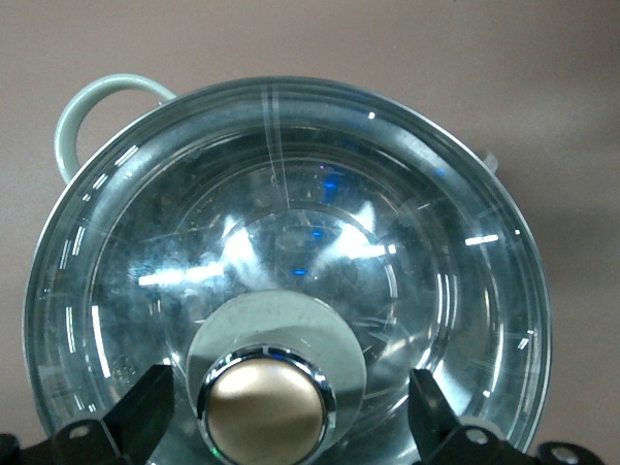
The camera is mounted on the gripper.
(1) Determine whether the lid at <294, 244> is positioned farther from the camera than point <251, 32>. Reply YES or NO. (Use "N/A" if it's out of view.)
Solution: NO
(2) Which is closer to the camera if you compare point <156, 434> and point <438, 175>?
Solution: Point <156, 434>
